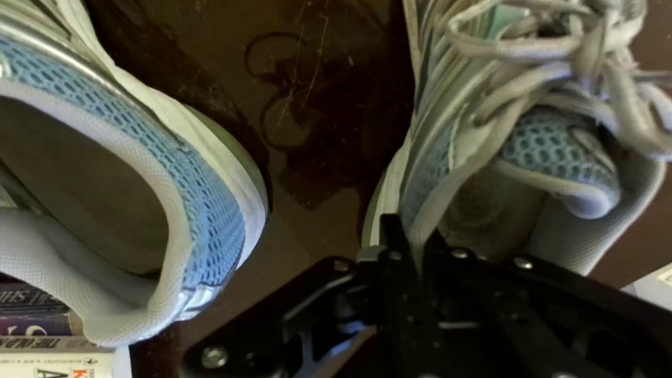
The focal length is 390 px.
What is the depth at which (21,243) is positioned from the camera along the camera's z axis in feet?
0.48

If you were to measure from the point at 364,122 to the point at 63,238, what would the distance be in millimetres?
155

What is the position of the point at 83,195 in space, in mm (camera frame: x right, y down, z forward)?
(-120, 1, 182)

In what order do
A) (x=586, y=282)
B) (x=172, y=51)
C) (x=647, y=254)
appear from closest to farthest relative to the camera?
(x=586, y=282) < (x=172, y=51) < (x=647, y=254)

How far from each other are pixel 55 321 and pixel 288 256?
0.13 m

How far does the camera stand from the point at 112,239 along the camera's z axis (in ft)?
0.59

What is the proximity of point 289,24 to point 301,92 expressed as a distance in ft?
0.11

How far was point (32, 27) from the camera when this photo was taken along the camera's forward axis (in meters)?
0.12

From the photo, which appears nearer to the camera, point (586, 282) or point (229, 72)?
point (586, 282)

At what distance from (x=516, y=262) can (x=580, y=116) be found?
0.05 m

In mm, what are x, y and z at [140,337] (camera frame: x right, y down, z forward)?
(-68, 50, 133)

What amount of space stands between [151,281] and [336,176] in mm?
109

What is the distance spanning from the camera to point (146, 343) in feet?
0.82

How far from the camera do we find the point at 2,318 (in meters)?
0.21

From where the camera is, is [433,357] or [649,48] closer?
[433,357]

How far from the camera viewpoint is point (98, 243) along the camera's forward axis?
178mm

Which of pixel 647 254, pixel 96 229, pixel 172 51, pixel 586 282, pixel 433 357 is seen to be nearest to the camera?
pixel 433 357

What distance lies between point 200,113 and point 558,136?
164 millimetres

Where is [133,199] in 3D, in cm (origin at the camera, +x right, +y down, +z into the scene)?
(-9.7, 0.3, 18.3)

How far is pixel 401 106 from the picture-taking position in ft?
0.71

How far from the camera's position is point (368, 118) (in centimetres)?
21.6

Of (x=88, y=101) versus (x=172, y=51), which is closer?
(x=88, y=101)

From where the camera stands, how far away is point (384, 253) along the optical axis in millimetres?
130
